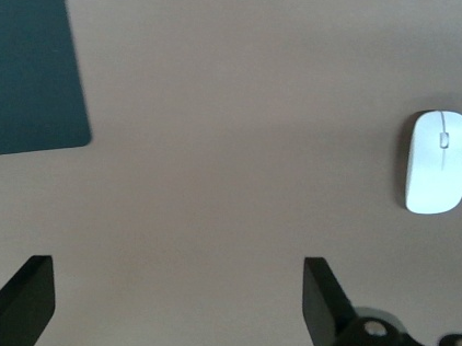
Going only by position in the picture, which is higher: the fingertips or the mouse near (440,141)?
The mouse near (440,141).
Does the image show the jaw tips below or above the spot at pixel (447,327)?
Above.
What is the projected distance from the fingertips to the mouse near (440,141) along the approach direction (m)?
0.256m.
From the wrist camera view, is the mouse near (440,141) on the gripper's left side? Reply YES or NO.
NO
